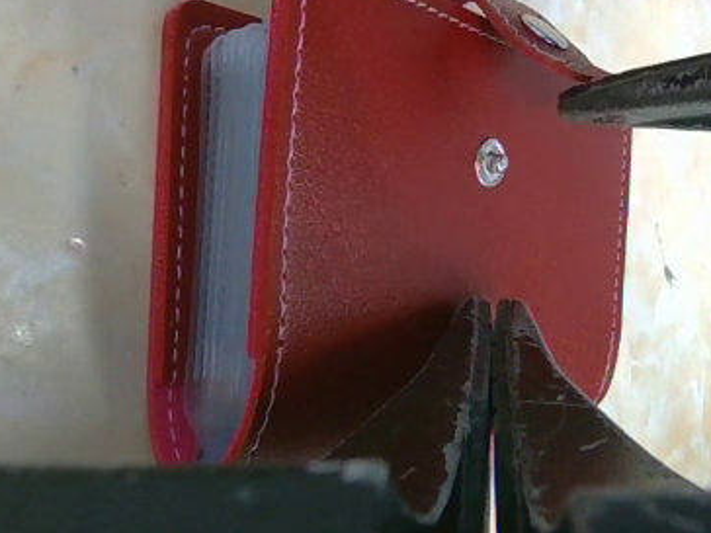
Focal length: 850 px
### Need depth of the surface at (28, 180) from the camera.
Roughly 4.7 inches

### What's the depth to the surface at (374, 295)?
Roughly 5.0 inches

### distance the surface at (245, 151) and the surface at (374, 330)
Roughly 1.3 inches

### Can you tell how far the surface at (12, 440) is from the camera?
Roughly 4.6 inches

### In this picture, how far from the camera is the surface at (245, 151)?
Roughly 5.0 inches

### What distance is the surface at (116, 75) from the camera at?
Roughly 5.0 inches

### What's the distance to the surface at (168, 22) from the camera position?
Roughly 5.2 inches

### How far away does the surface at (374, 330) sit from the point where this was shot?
Roughly 5.0 inches

